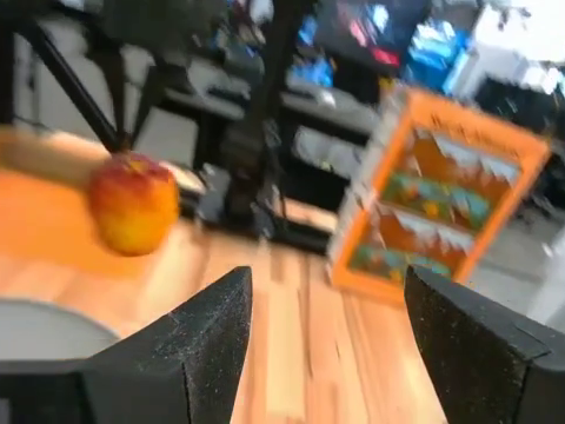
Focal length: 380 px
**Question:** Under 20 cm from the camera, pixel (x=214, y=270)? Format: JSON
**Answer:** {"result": false}

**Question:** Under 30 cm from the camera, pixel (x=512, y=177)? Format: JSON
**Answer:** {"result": false}

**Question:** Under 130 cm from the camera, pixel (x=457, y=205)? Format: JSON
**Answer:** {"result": true}

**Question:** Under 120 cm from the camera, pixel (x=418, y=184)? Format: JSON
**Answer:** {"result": true}

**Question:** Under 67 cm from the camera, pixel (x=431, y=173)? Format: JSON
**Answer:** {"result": true}

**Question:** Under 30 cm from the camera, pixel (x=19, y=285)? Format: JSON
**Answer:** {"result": false}

